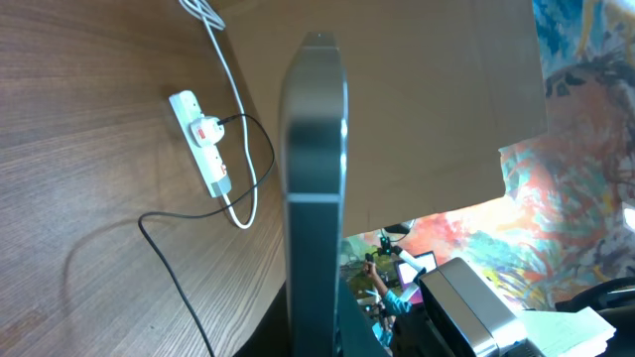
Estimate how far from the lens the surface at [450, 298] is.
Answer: 14.1cm.
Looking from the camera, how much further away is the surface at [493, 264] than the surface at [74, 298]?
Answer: 233.9cm.
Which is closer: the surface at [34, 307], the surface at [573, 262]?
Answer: The surface at [34, 307].
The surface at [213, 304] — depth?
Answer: 53.3cm.
